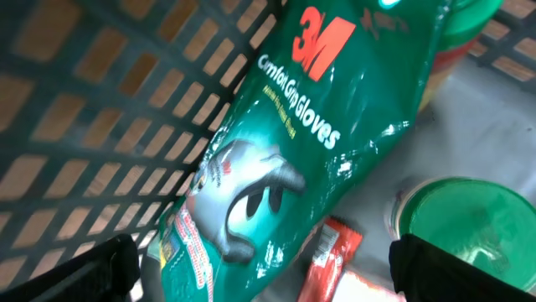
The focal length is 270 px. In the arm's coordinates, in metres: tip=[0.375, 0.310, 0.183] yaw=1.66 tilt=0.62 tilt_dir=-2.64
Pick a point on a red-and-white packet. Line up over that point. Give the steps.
Red-and-white packet: pixel (341, 239)
Where the gripper would land: (289, 227)
Gap right in the image ≈ 0.023 m
Gap up in the image ≈ -0.026 m
Image right, in the arm's axes = (cos(yaw), sin(yaw)) = (cos(1.66), sin(1.66)) = (-0.089, 0.996)
Image up, in the arm's axes = (-sin(yaw), cos(yaw)) = (-0.996, -0.089)
Move = gap right × image right + gap up × image up = 0.023 × (-0.089, 0.996) + (-0.026) × (-0.996, -0.089) = (0.024, 0.025) m
Goal = tip + move = (0.375, 0.310) + (0.024, 0.025) = (0.399, 0.335) m
Length of the move = √(0.024² + 0.025²) = 0.035 m
Already lined up (within 0.02 m)? 0.035 ≥ 0.02, so no
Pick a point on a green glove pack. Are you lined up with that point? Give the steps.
Green glove pack: pixel (322, 110)
Where the gripper would land: (289, 227)
Gap right in the image ≈ 0.017 m
Gap up in the image ≈ 0.058 m
Image right, in the arm's axes = (cos(yaw), sin(yaw)) = (cos(1.66), sin(1.66)) = (-0.089, 0.996)
Image up, in the arm's axes = (-sin(yaw), cos(yaw)) = (-0.996, -0.089)
Move = gap right × image right + gap up × image up = 0.017 × (-0.089, 0.996) + 0.058 × (-0.996, -0.089) = (-0.059, 0.012) m
Goal = tip + move = (0.375, 0.310) + (-0.059, 0.012) = (0.316, 0.322) m
Length of the move = √((-0.059)² + 0.012²) = 0.060 m
Lined up (within 0.02 m)? 0.060 ≥ 0.02, so no
